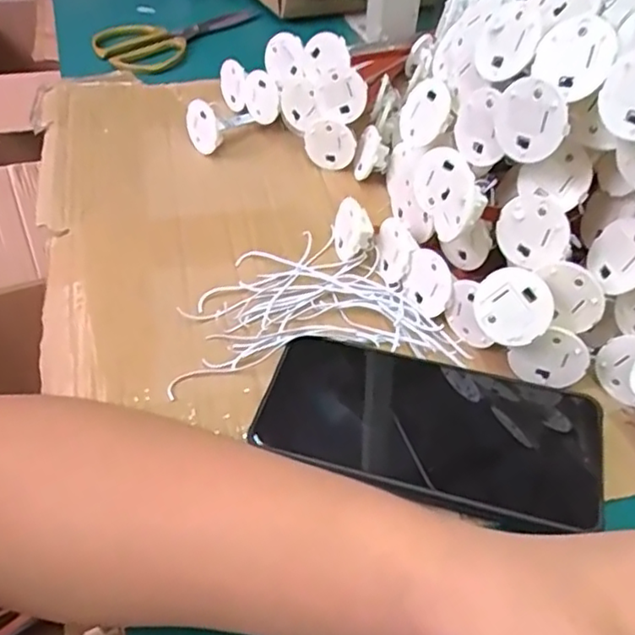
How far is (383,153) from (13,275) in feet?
3.094

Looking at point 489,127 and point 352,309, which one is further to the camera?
point 352,309

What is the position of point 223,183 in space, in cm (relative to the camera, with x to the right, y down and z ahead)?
(-6.9, -9.9, 46.3)

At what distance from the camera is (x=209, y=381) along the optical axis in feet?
1.106

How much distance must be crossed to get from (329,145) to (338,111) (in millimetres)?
25

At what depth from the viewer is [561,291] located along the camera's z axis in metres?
0.313

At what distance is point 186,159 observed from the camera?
489mm

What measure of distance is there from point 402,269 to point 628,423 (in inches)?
5.73

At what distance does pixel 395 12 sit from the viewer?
61.4 cm

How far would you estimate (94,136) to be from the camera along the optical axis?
49.6 cm

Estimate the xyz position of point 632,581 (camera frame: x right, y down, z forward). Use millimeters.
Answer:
(74, 62, 146)

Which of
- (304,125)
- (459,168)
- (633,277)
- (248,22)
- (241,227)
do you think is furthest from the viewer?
(248,22)

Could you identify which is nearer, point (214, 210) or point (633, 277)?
point (633, 277)

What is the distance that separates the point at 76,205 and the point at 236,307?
159 millimetres

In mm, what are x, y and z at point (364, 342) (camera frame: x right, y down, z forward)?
(26, 14, 350)

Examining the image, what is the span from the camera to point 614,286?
31.6 cm

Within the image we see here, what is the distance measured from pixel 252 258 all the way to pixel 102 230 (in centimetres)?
11.5

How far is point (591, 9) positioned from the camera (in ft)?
0.974

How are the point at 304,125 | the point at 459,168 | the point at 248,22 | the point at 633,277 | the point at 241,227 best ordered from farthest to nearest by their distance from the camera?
1. the point at 248,22
2. the point at 304,125
3. the point at 241,227
4. the point at 459,168
5. the point at 633,277

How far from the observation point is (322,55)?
45.5 cm

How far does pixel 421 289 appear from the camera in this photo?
36.8cm

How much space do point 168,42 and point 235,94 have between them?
16.1 cm

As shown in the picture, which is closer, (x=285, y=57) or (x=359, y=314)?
(x=359, y=314)
